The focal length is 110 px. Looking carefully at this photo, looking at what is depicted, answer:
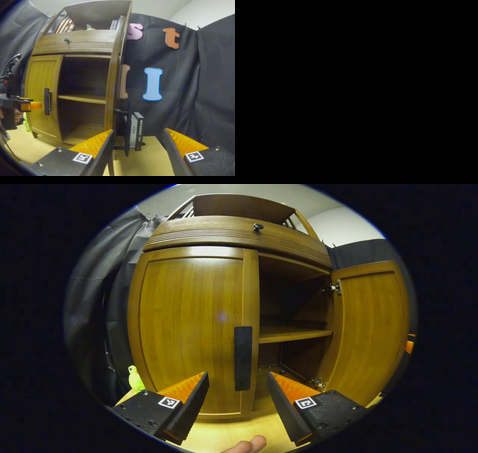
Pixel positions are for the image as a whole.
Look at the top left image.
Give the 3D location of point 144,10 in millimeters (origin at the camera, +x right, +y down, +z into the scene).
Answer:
(456, -1908, 1591)

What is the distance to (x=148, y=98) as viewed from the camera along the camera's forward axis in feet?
2.725

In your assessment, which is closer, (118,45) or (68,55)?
(118,45)

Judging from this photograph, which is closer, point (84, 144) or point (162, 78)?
point (84, 144)

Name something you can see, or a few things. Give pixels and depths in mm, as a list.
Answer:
- books (139, 130): 577 mm

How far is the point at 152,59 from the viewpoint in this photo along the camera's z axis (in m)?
0.837

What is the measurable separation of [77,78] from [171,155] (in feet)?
2.654

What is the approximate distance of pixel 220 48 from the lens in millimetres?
520

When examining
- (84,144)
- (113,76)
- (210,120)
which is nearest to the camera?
(84,144)

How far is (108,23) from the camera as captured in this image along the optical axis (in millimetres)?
812

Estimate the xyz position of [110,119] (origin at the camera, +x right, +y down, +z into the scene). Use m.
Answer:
(-0.014, 0.058, 0.165)

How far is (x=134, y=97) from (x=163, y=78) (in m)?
0.327

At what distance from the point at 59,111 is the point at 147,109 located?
666 millimetres

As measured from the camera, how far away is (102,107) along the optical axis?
2.742 feet

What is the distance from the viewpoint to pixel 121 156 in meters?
0.511

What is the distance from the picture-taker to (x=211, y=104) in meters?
0.585

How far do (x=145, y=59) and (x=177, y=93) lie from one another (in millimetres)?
447

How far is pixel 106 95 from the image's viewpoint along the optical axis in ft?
0.544
